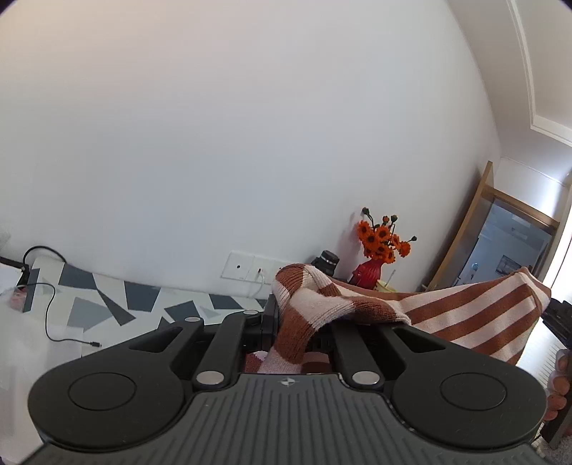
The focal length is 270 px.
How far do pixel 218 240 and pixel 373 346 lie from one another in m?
0.694

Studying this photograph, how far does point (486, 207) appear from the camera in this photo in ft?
6.102

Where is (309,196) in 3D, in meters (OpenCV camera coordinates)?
(0.070, -0.126, 0.853)

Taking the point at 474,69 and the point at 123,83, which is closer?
the point at 123,83

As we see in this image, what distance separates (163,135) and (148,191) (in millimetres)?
140

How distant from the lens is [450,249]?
168.4 cm

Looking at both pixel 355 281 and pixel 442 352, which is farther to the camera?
pixel 355 281

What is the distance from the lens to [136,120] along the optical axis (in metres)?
0.490

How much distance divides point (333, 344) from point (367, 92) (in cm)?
93.8

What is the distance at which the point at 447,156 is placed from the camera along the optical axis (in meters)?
1.253

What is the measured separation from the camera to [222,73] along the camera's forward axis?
55.6cm

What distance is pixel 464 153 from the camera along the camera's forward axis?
1357 mm

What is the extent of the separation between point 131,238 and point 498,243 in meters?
3.206

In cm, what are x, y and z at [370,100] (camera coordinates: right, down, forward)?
(29.5, -47.9, 82.6)

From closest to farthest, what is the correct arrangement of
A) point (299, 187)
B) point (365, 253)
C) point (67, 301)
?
1. point (67, 301)
2. point (299, 187)
3. point (365, 253)

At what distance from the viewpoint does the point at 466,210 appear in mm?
1711

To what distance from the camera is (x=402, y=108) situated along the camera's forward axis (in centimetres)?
92.4

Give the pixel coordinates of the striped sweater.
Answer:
(465,315)
